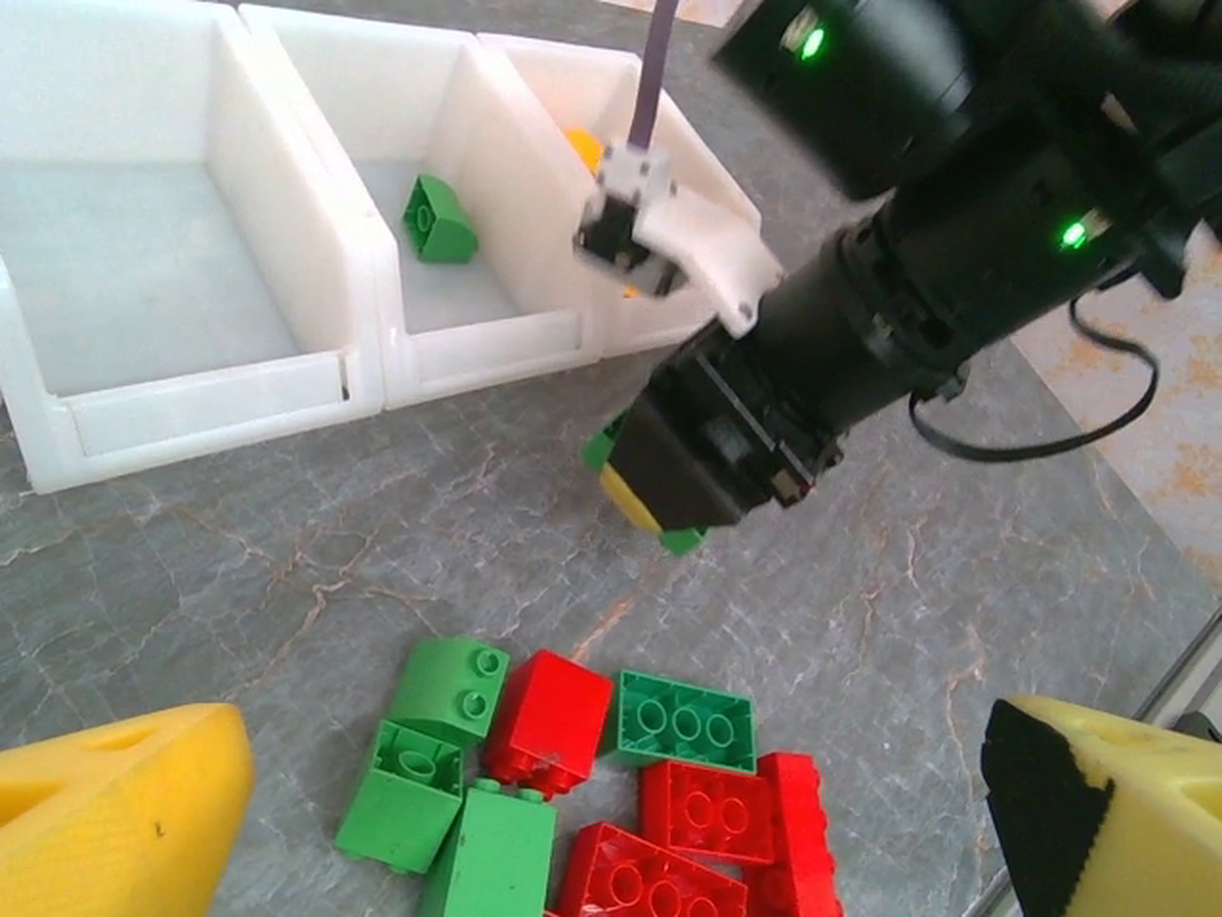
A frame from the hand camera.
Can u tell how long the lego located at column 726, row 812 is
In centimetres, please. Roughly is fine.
5 centimetres
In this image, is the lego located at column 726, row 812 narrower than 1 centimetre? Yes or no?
no
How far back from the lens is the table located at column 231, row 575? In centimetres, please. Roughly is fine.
27 centimetres
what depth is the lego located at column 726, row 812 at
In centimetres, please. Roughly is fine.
29 centimetres
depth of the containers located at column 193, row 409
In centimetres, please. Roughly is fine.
26 centimetres
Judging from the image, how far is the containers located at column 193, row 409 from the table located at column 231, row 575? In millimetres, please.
62 millimetres
